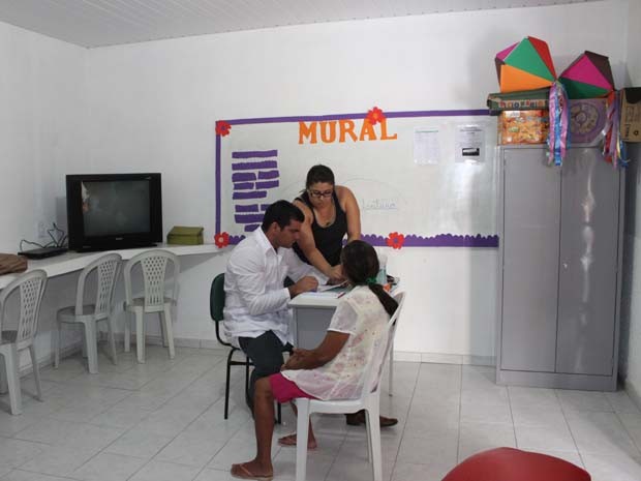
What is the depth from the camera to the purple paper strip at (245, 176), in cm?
499.2
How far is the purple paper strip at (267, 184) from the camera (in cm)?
493.8
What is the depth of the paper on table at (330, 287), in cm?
351.4
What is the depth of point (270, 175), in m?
4.93
